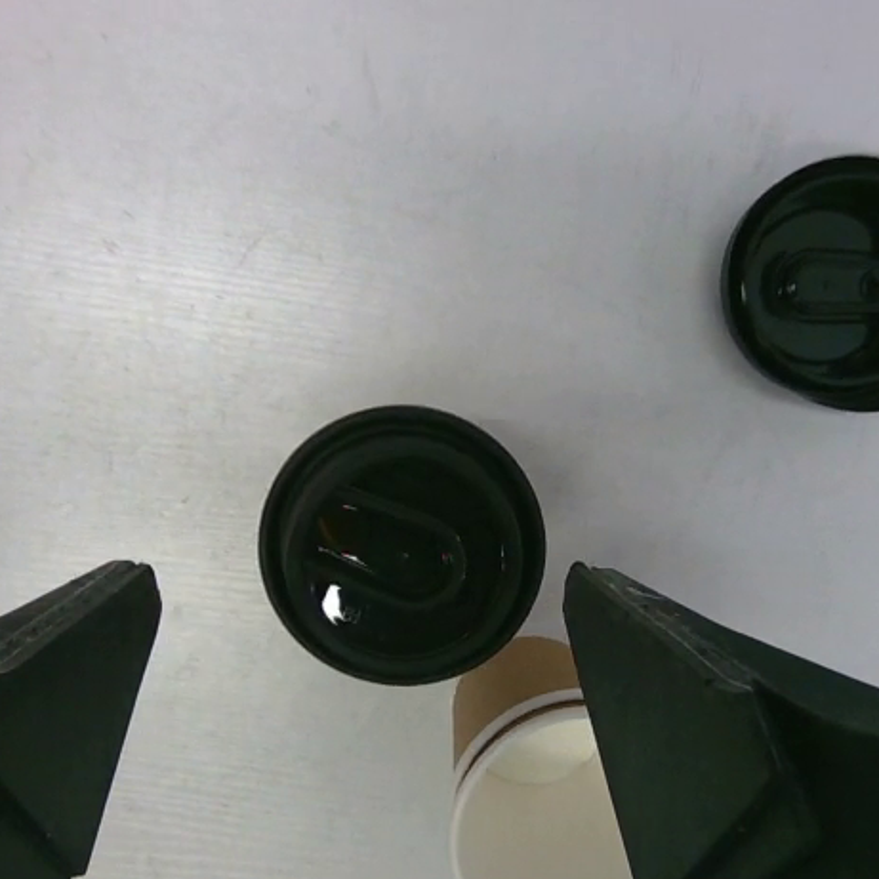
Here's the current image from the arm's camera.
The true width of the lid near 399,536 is 8.7 cm.
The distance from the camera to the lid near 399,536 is 22.3 cm.
